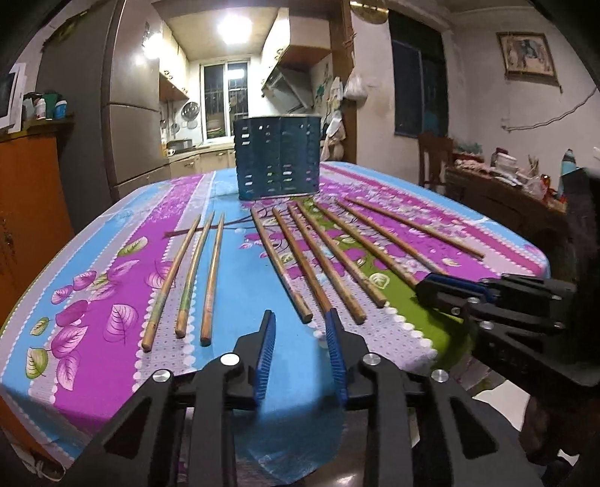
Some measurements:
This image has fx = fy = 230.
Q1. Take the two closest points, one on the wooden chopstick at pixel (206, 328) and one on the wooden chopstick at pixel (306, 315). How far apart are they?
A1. Roughly 3.8 cm

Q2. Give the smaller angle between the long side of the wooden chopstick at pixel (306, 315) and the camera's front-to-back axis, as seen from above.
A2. Roughly 19 deg

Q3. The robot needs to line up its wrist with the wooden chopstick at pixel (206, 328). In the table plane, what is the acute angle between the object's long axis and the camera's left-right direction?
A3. Roughly 77 deg

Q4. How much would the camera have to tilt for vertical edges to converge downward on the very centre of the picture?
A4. Roughly 62 deg

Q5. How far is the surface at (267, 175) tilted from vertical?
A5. Roughly 2 deg

